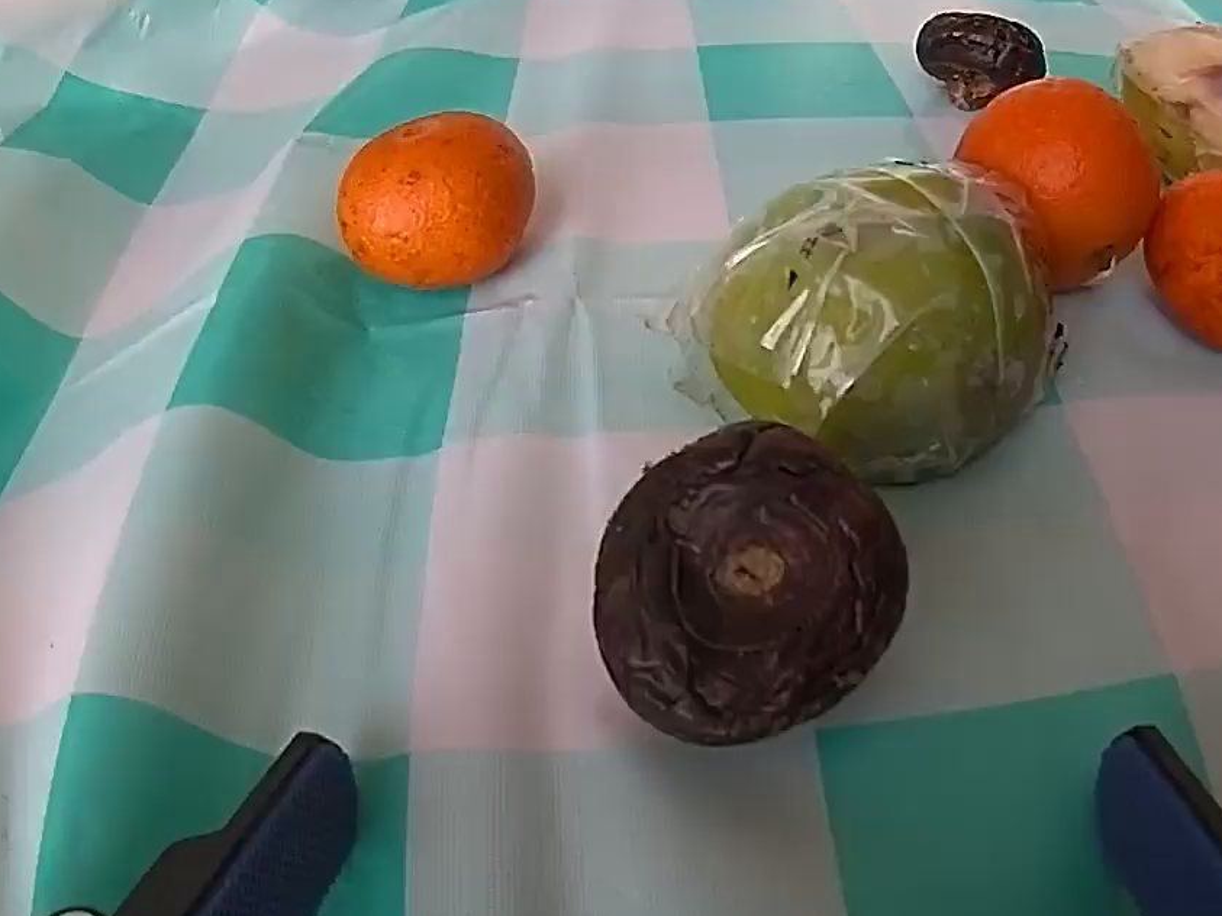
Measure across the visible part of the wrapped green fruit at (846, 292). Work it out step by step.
Physical size: about 5.7 cm
Edges: (741, 226), (1030, 409)
Apparent size = sqrt((1030 - 741)^2 + (409 - 226)^2) = 342 px
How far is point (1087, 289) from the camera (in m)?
0.18
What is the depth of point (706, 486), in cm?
11.4
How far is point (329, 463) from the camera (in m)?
0.15
